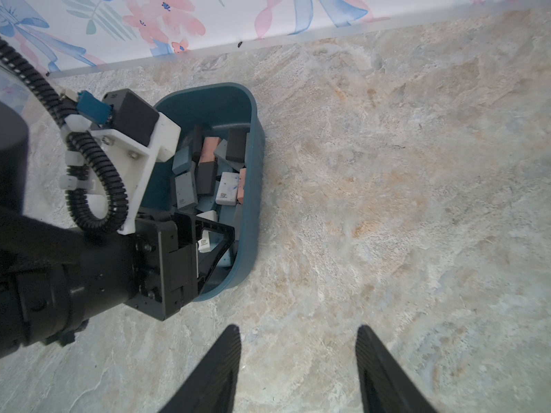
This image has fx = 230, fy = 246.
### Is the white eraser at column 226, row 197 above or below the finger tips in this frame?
The white eraser at column 226, row 197 appears above the finger tips in the frame.

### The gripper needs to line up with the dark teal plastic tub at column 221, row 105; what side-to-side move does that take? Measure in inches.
Looks like 4.4 in to the left.

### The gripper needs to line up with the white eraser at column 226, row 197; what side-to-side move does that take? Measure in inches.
Looks like 3.8 in to the left.

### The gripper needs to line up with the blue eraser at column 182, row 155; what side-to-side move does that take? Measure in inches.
Looks like 6.7 in to the left.

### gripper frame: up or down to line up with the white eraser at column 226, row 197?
Shift down.

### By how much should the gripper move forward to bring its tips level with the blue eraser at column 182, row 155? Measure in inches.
Around 10.4 in forward.

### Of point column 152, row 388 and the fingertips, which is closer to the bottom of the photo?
Point column 152, row 388 is nearer the bottom of the photo than the fingertips.

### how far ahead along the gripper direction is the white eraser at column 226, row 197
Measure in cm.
Something like 20.7 cm.

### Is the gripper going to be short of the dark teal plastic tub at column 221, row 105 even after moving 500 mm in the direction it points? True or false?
False.

